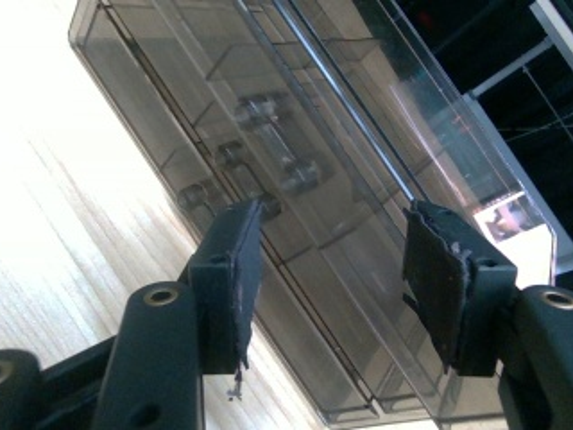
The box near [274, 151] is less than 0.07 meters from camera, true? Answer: No
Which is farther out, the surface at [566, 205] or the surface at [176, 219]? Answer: The surface at [566, 205]
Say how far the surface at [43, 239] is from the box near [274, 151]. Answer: Roughly 0.094 meters
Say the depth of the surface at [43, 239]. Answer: Roughly 0.150 meters
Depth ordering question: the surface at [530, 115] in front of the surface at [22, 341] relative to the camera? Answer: No
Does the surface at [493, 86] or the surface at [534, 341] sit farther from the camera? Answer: The surface at [493, 86]
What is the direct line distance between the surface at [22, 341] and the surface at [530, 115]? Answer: Roughly 1.897 meters
